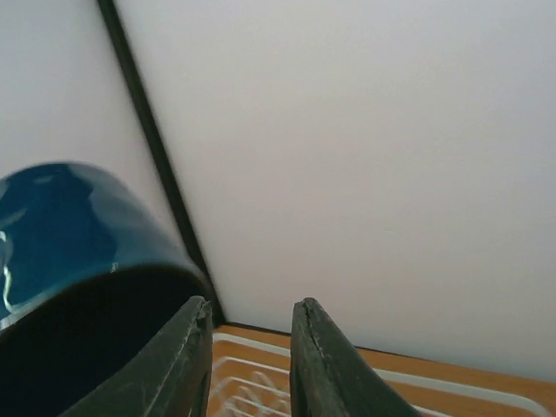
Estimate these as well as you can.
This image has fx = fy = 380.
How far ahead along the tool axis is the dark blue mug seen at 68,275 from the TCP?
1.9 cm

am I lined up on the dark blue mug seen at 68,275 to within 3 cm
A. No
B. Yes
A

